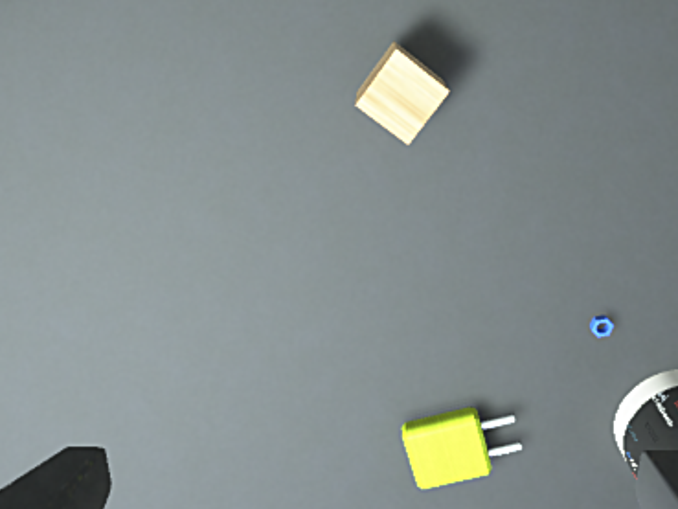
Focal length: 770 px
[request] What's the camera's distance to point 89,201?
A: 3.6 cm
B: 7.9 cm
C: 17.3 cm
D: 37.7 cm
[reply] D
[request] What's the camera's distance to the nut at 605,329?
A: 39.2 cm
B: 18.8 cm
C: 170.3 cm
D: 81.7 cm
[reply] A
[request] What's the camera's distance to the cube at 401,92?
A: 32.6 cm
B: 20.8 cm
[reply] A
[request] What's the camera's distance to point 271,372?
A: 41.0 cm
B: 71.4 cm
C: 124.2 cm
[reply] A
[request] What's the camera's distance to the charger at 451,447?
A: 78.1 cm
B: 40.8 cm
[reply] B
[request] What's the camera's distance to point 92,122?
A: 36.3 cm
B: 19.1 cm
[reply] A
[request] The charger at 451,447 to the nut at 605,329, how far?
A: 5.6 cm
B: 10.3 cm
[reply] B
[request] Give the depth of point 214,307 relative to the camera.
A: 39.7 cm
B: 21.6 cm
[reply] A
